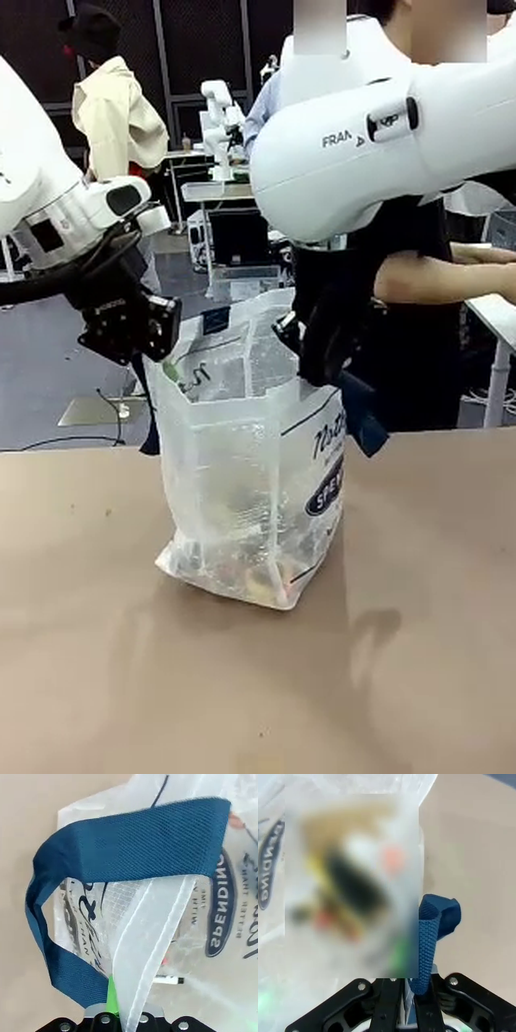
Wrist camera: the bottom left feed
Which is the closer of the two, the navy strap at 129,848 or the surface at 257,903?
The navy strap at 129,848
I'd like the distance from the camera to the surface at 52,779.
14.5in
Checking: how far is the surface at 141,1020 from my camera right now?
3.7in
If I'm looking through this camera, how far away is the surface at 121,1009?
3.9in
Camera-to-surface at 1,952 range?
14.0in
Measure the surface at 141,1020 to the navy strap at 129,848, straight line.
2.8in
